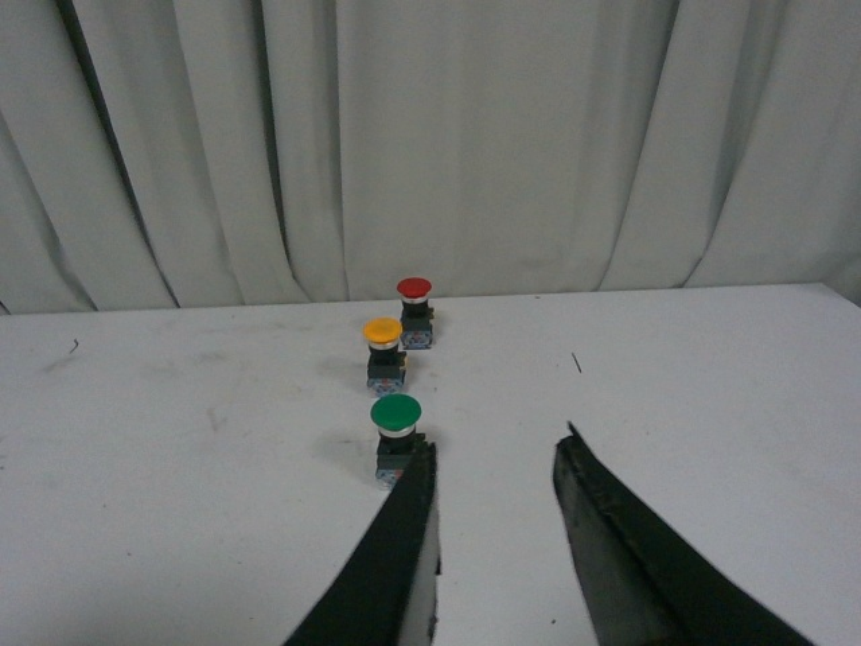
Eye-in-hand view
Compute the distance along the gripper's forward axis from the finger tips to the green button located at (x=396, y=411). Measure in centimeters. The approach-axis offset between the TCP and the green button located at (x=396, y=411) is 24.0 centimeters.
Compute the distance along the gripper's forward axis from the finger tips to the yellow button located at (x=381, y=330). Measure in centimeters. The approach-axis offset between the TCP and the yellow button located at (x=381, y=330) is 36.5 centimeters.
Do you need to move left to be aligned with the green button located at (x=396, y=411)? yes
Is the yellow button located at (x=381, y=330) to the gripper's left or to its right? To grasp the yellow button located at (x=381, y=330), the jaws have to slide left.
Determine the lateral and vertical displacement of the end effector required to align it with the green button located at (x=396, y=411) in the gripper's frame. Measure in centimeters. The alignment correction needed for the green button located at (x=396, y=411) in gripper coordinates is 3.5 centimeters to the left and 18.3 centimeters down.
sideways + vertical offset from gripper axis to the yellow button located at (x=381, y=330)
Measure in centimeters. To center the yellow button located at (x=381, y=330) on the tool axis, the gripper moves 5.7 centimeters to the left and 18.7 centimeters down.
